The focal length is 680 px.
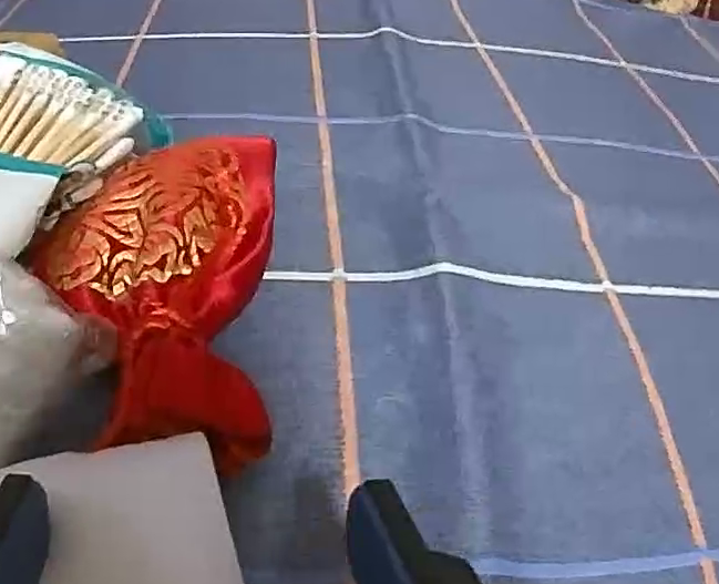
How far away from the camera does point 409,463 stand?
156mm

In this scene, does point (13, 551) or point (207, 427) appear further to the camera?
point (207, 427)

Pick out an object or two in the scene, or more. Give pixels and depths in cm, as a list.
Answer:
- red-and-gold pouch (176, 265): 15.9 cm
- blue checked desk (630, 243): 23.0 cm

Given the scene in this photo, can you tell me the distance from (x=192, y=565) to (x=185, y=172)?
11.1 cm

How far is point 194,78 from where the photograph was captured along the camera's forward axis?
292mm

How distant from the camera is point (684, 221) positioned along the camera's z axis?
245mm

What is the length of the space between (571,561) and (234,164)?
0.446 feet

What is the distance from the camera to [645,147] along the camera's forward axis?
283mm

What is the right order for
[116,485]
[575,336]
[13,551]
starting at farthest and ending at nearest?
[575,336]
[116,485]
[13,551]

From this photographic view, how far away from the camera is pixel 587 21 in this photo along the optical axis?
39.3 centimetres

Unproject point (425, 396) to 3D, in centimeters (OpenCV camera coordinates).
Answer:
(1.7, 2.6, 17.1)

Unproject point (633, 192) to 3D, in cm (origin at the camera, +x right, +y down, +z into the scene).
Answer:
(11.0, -3.9, 25.4)

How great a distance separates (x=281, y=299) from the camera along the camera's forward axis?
192 mm

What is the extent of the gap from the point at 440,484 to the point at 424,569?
0.062m

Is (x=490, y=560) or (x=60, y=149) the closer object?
(x=490, y=560)

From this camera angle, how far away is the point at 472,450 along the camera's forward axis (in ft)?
0.527

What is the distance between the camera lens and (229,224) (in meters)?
0.172

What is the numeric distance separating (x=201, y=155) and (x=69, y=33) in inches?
8.05
